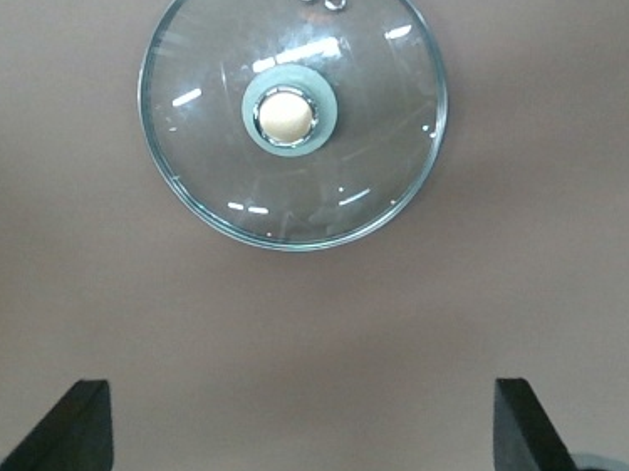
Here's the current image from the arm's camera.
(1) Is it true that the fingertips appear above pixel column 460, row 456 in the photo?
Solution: Yes.
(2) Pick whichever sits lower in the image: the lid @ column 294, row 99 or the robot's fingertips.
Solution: The robot's fingertips.
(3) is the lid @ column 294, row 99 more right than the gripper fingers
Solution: No.
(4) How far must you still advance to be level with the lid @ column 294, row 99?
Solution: 296 millimeters.
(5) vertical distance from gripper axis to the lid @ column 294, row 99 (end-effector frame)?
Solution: Up by 70 millimeters.
